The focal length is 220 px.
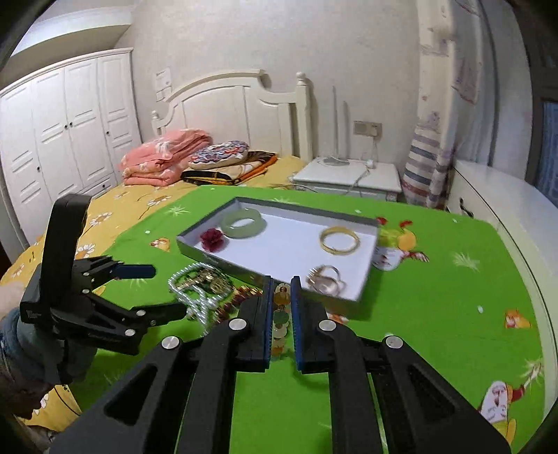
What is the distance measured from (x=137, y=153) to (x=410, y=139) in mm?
1889

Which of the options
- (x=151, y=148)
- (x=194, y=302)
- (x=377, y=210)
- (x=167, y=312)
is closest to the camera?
(x=167, y=312)

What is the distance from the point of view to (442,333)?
0.558ft

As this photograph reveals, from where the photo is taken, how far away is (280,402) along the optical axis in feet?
0.48

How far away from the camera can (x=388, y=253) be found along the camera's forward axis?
0.976ft

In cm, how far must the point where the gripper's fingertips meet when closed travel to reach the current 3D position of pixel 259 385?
11.5

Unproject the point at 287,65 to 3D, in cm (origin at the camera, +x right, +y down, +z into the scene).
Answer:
(4.1, -104.6, 106.4)

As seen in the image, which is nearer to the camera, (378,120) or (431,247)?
(431,247)

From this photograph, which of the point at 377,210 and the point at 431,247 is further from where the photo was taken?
the point at 377,210

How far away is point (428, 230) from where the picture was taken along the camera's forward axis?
0.33 m

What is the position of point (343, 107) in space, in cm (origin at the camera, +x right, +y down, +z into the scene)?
(37.5, -74.0, 109.6)

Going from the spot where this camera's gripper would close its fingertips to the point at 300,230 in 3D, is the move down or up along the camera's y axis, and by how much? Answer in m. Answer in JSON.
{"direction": "up", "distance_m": 0.037}

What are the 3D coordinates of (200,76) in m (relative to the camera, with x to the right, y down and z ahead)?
(-0.622, -1.195, 1.264)

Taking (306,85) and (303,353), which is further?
(306,85)

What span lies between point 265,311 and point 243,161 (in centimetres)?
122.3

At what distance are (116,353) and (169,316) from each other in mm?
142

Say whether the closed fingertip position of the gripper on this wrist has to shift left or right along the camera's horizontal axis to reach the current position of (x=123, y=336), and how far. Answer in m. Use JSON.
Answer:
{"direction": "left", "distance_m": 0.112}

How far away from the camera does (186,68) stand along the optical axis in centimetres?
130.0

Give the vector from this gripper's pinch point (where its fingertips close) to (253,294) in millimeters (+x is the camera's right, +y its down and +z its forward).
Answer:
(-36, 42, 128)

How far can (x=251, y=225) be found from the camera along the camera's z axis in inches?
14.59

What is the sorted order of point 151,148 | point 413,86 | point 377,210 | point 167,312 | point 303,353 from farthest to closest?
point 151,148 → point 413,86 → point 377,210 → point 167,312 → point 303,353

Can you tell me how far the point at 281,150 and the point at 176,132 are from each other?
2.753ft

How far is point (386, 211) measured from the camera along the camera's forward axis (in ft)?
1.31

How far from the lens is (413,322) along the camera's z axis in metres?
0.20

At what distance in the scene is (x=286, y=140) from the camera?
4.363ft

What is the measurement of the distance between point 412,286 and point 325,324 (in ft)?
0.74

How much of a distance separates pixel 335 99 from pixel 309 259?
3.827 ft
